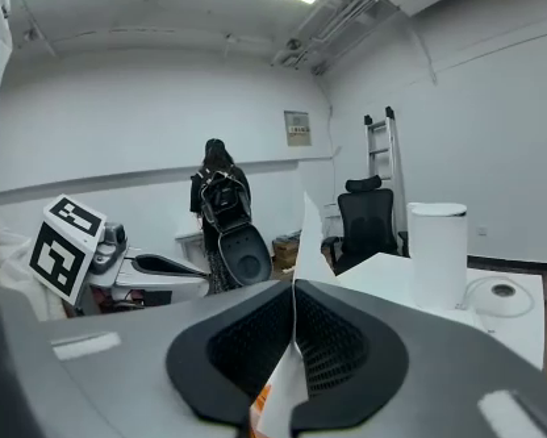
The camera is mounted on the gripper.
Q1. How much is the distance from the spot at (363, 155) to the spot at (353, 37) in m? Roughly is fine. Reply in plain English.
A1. Roughly 1.7 meters in a straight line.

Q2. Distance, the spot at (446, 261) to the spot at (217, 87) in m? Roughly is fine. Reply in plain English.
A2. I'd say 2.8 meters.

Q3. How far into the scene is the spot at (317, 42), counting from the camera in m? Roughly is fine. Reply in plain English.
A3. Looks like 1.9 meters.

